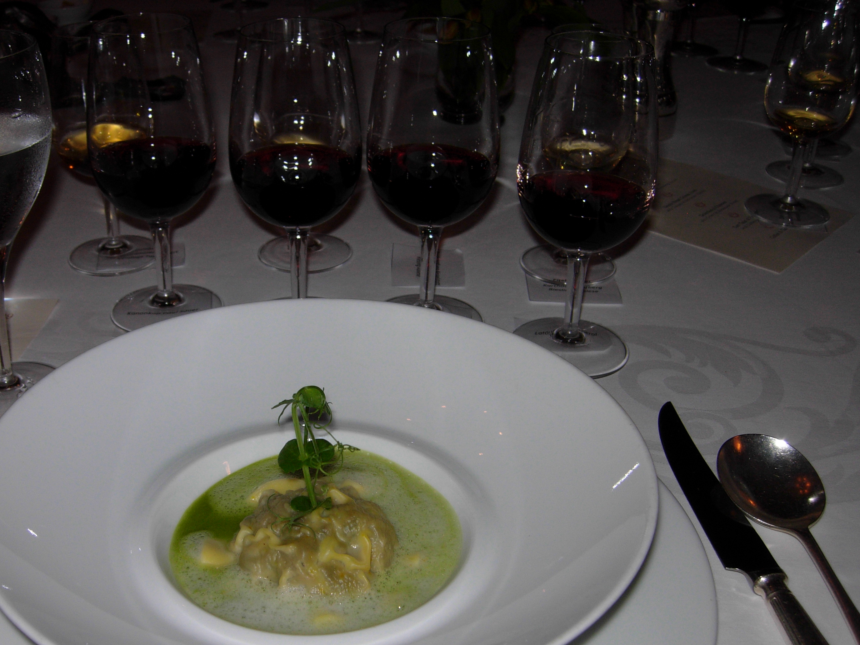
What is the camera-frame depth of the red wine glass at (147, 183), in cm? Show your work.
Opposite edges: (135, 13), (179, 315)
Actual span parallel to the image plane ≈ 16.0 cm
Span in pixels = √((179 - 135)² + (315 - 13)²) = 305 px
Focal length ≈ 1060 px
Depth = focal length × actual span / span in pixels = 1060 × 16.0 / 305 = 55.6 cm
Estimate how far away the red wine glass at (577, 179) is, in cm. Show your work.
Opposite edges: (611, 31), (556, 353)
Actual span parallel to the image plane ≈ 16.0 cm
Span in pixels = √((611 - 556)² + (353 - 31)²) = 327 px
Depth = focal length × actual span / span in pixels = 1060 × 16.0 / 327 = 51.9 cm
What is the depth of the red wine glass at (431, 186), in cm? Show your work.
Opposite edges: (431, 17), (431, 309)
Actual span parallel to the image plane ≈ 15.1 cm
Span in pixels = 309 - 17 = 292 px
Depth = focal length × actual span / span in pixels = 1060 × 15.1 / 292 = 54.8 cm
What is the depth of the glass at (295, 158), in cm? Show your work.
Opposite edges: (295, 17), (295, 298)
Actual span parallel to the image plane ≈ 14.5 cm
Span in pixels = 298 - 17 = 281 px
Depth = focal length × actual span / span in pixels = 1060 × 14.5 / 281 = 54.7 cm
